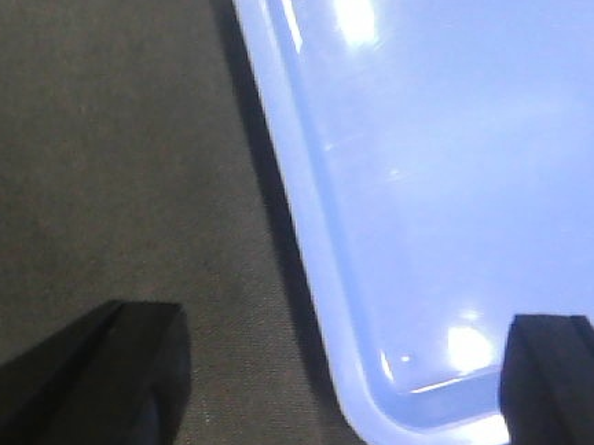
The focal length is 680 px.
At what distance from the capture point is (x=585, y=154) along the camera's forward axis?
0.335 metres

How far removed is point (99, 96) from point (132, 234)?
69 mm

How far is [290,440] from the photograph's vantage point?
0.300 metres

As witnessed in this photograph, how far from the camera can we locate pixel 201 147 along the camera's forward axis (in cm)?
32.5

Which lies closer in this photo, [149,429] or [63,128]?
[149,429]

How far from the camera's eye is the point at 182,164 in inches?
12.75

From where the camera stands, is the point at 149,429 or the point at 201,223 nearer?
the point at 149,429

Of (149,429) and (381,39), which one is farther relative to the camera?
(381,39)

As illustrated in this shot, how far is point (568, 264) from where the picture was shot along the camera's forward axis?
324 millimetres

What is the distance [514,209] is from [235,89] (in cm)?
14.8

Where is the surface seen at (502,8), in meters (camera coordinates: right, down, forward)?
(0.106, -0.111, 0.346)

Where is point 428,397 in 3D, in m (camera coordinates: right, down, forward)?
(0.059, 0.078, 0.302)

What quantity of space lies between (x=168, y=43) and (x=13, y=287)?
13.4 cm

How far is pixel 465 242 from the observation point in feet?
1.061

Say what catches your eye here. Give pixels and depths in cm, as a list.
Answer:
- tray [531,143]: 33.4 cm

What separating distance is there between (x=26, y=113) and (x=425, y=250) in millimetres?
198

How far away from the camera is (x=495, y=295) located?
320mm

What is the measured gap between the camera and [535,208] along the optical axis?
32.8cm
